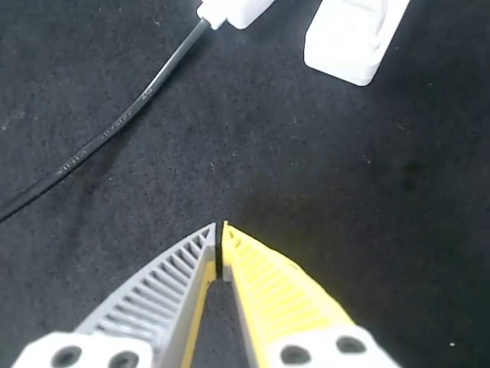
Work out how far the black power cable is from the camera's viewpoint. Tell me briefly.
The black power cable sits 150 mm from the camera.
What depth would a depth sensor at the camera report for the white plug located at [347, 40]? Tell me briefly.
The distance between the lens and the white plug located at [347, 40] is 125 mm.
